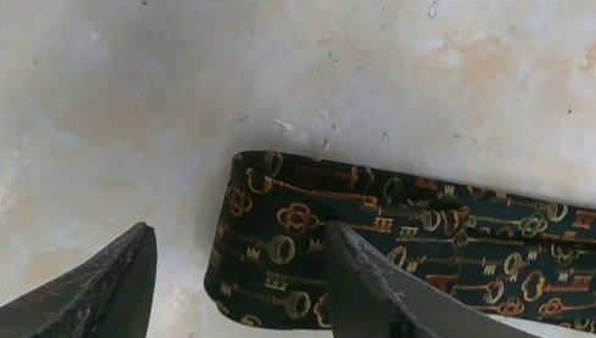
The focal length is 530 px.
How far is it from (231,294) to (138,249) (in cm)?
4.5

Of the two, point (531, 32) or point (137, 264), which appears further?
point (531, 32)

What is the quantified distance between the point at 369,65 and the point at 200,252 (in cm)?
8.8

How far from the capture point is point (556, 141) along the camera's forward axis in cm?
21.2

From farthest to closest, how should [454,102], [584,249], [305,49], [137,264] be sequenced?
[584,249] → [454,102] → [305,49] → [137,264]

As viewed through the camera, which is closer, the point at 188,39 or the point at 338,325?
the point at 338,325

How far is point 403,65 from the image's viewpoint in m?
0.19

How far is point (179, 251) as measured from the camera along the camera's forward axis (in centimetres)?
18.1

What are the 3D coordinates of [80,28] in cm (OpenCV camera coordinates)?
(-6.6, -4.3, 15.3)

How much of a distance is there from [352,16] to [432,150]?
0.06m

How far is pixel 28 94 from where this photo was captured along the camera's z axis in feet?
0.51

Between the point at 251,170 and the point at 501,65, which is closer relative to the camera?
the point at 251,170

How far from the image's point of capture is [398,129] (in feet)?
0.63

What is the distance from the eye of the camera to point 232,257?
0.16 metres

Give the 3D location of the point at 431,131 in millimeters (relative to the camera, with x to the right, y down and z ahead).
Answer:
(48, -14, 196)

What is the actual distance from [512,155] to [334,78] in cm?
8.0

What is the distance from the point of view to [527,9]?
7.60 inches

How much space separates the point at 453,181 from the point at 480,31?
5.6 cm

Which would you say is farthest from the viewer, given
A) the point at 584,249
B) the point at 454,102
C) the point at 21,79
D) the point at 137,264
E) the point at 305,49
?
the point at 584,249

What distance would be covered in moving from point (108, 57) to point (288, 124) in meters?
0.06

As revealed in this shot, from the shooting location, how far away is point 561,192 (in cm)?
22.0

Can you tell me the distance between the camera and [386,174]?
191 mm

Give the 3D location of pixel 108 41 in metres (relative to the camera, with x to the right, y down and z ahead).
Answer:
(-0.058, -0.039, 0.156)
